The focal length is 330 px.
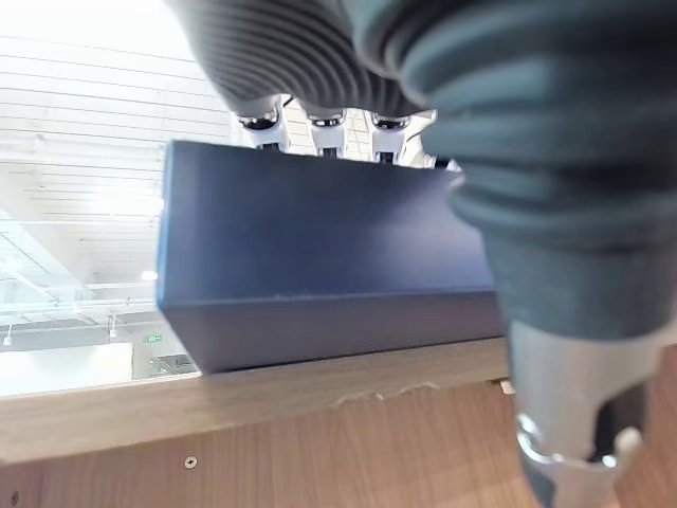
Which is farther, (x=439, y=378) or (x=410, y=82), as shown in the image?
(x=439, y=378)

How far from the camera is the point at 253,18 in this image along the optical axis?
0.069 metres

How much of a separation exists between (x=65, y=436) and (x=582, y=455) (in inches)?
5.22

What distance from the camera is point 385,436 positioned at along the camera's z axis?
36.0 cm

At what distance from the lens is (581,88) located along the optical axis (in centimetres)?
4.5

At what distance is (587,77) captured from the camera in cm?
4.4

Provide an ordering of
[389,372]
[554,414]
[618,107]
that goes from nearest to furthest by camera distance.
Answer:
[618,107] → [554,414] → [389,372]

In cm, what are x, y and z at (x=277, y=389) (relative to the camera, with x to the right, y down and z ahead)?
(-2.4, 4.2, 12.0)

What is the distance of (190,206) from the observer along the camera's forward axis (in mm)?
97

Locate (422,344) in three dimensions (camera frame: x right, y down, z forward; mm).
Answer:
(34, 30, 143)

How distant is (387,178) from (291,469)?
303 mm

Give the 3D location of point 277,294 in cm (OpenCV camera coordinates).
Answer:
(-1.8, 0.6, 9.0)

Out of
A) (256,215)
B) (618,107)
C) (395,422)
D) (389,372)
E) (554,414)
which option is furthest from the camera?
(395,422)

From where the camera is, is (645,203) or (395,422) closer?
(645,203)

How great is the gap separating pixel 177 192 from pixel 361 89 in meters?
0.060

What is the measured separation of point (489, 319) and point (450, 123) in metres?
0.097

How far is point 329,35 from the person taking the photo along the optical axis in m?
0.073

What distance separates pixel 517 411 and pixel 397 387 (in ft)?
0.202

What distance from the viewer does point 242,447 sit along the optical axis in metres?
0.320

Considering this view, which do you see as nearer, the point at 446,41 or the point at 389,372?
the point at 446,41

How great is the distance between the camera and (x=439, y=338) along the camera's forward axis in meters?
0.141

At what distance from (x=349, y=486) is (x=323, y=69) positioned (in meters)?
0.352

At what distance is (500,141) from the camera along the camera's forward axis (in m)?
0.052
